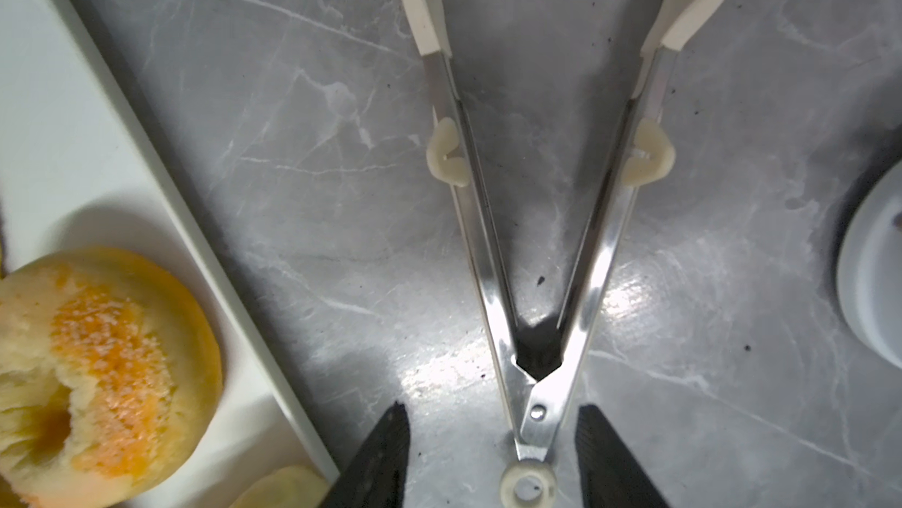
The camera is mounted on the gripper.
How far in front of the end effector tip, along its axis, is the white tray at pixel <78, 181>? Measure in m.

0.077 metres

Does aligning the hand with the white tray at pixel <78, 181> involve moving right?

no

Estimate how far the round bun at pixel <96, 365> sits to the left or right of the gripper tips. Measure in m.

0.127 metres to the left

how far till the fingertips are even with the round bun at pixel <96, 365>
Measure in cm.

2.6 centimetres

